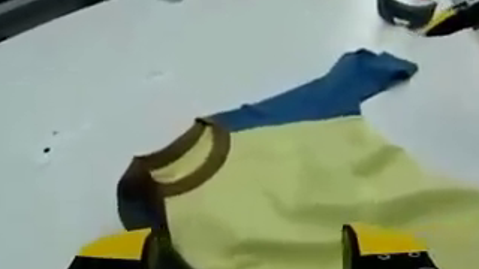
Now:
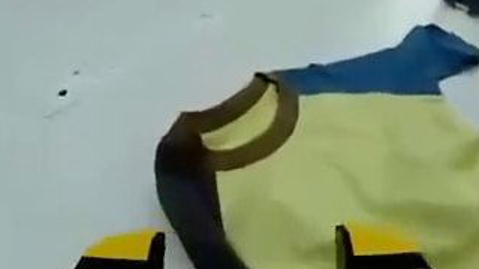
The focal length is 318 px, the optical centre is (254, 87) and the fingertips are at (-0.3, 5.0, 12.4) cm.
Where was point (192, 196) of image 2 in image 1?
[146, 218]
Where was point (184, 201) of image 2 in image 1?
[141, 222]
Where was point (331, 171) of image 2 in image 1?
[255, 188]
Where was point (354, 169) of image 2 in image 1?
[273, 185]
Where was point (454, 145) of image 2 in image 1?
[362, 156]
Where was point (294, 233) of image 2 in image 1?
[227, 239]
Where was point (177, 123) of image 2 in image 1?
[131, 165]
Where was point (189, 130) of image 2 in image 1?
[141, 170]
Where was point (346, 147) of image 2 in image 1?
[269, 168]
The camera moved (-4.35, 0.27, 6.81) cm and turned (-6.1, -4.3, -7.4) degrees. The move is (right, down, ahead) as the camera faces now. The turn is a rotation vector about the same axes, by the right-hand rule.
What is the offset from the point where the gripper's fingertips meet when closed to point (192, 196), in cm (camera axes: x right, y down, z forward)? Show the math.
Same point in image 1: (146, 218)
Lens distortion: too large to triangulate
Depth by eye: about 17.1 cm
Right of the camera: about -3.5 cm
Down from the camera: about 6.2 cm
From the fingertips = (right, down, depth) - fingertips = (-3.5, 6.2, 17.1) - (-0.3, 5.0, 12.4) = (-3.2, 1.2, 4.7) cm
Between the fingers? no
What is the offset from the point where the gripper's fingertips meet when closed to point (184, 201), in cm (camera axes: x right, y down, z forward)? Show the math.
Same point in image 1: (141, 222)
Lens distortion: too large to triangulate
Depth by eye: about 16.8 cm
Right of the camera: about -3.9 cm
Down from the camera: about 6.4 cm
From the fingertips = (right, down, depth) - fingertips = (-3.9, 6.4, 16.8) - (-0.3, 5.0, 12.4) = (-3.6, 1.4, 4.4) cm
Between the fingers? no
